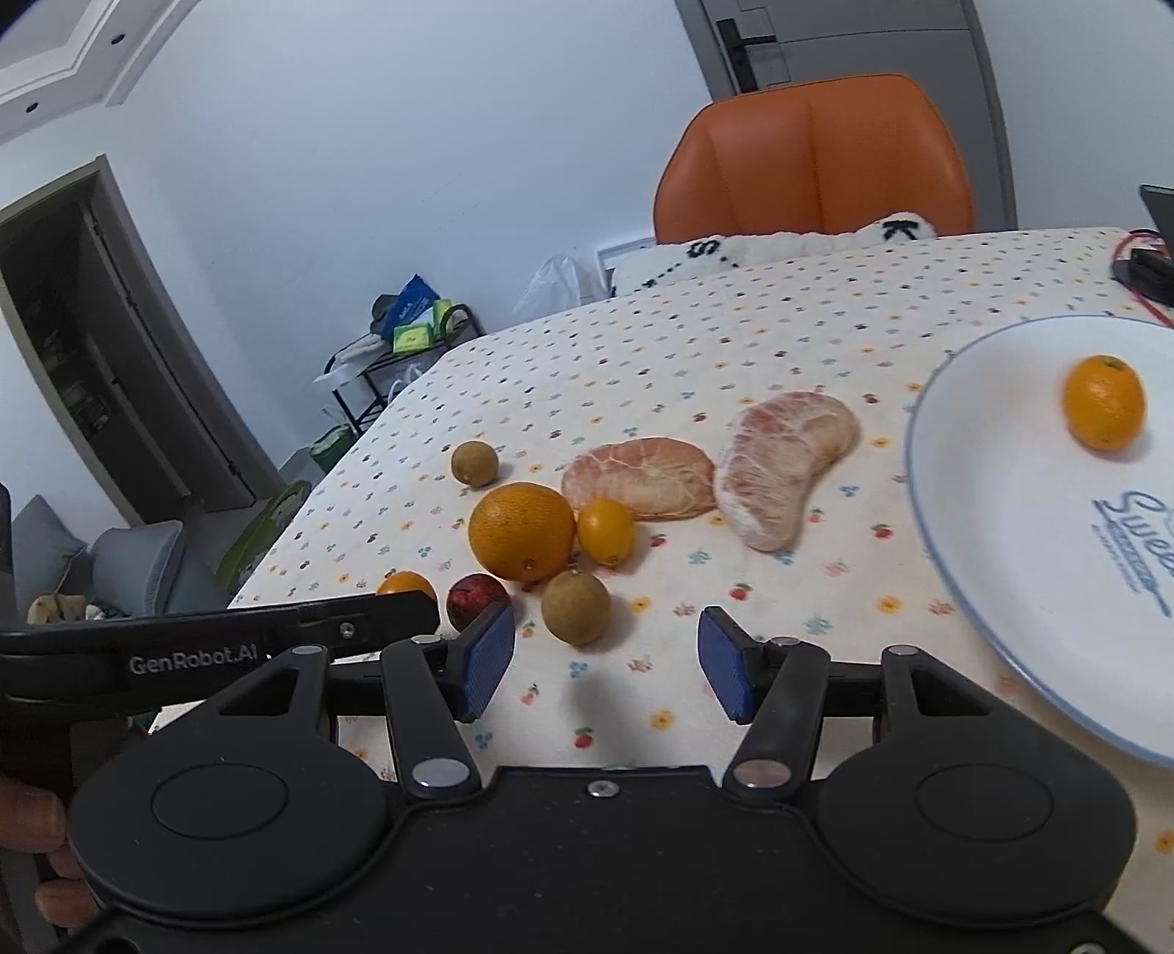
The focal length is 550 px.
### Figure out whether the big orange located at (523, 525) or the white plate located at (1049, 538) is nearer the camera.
the white plate

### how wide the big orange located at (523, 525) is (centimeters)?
4.3 centimetres

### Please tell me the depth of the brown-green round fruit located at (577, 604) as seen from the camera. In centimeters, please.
18.2 centimetres

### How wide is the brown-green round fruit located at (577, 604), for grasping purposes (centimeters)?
2.4 centimetres

